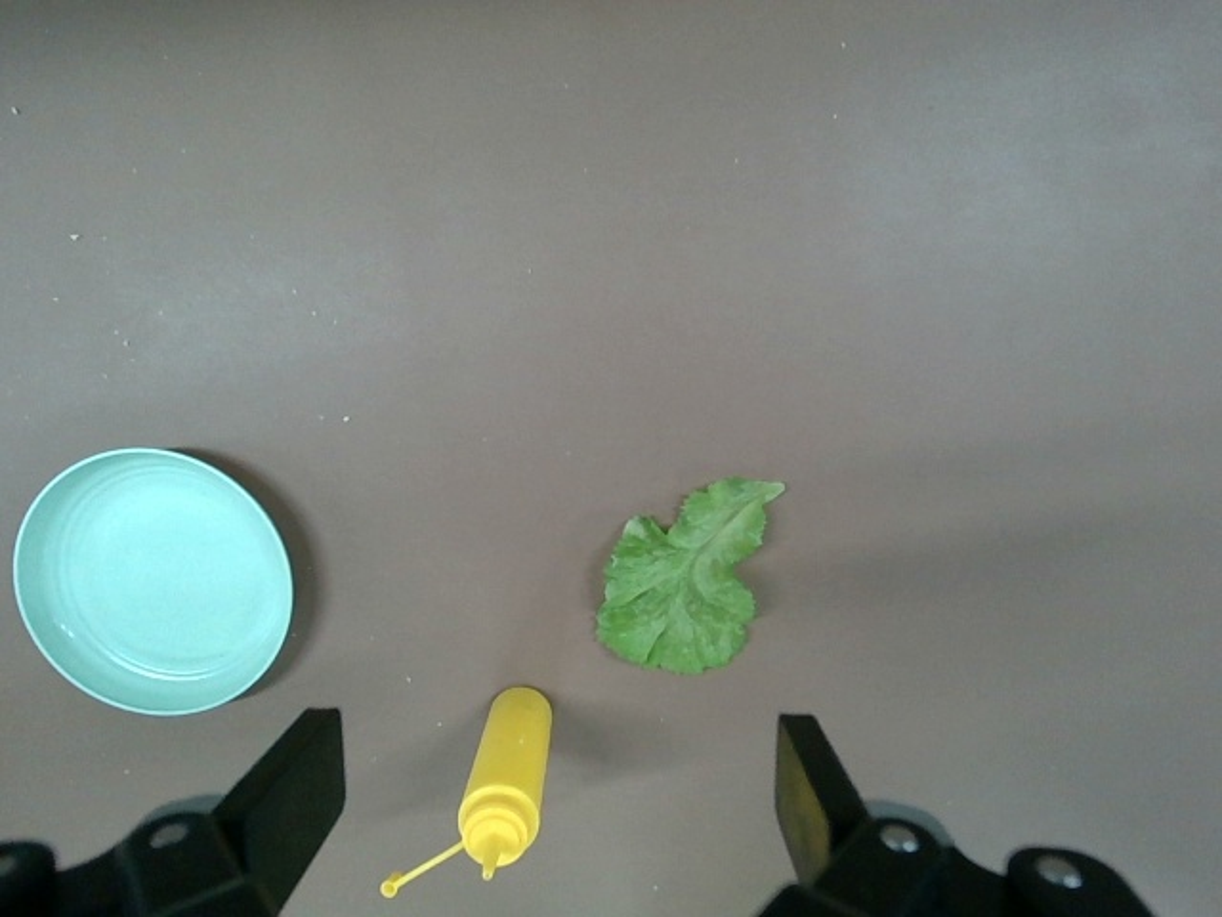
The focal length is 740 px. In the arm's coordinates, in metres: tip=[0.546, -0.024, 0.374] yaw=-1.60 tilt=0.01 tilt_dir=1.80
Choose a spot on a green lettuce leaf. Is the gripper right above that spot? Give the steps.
Green lettuce leaf: pixel (676, 610)
Where the gripper would land: (602, 482)
Gap right in the picture ≈ 0.053 m
Gap up in the picture ≈ -0.094 m
Picture right, in the arm's axes = (cos(yaw), sin(yaw)) = (cos(-1.60), sin(-1.60)) = (-0.029, -1.000)
Picture up, in the arm's axes = (-sin(yaw), cos(yaw)) = (1.000, -0.029)
Move = gap right × picture right + gap up × picture up = 0.053 × (-0.029, -1.000) + (-0.094) × (1.000, -0.029) = (-0.096, -0.050) m
New position = tip + move = (0.546, -0.024) + (-0.096, -0.050) = (0.450, -0.074) m
Distance to move = √((-0.096)² + (-0.050)²) = 0.108 m
Lined up (within 0.02 m)? 0.108 ≥ 0.02, so no
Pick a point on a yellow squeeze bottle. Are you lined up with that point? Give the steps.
Yellow squeeze bottle: pixel (503, 801)
Where the gripper would land: (602, 482)
Gap right in the picture ≈ -0.057 m
Gap up in the picture ≈ -0.165 m
Picture right, in the arm's axes = (cos(yaw), sin(yaw)) = (cos(-1.60), sin(-1.60)) = (-0.029, -1.000)
Picture up, in the arm's axes = (-sin(yaw), cos(yaw)) = (1.000, -0.029)
Move = gap right × picture right + gap up × picture up = -0.057 × (-0.029, -1.000) + (-0.165) × (1.000, -0.029) = (-0.163, 0.062) m
New position = tip + move = (0.546, -0.024) + (-0.163, 0.062) = (0.383, 0.038) m
Distance to move = √((-0.163)² + 0.062²) = 0.174 m
Lined up (within 0.02 m)? 0.174 ≥ 0.02, so no
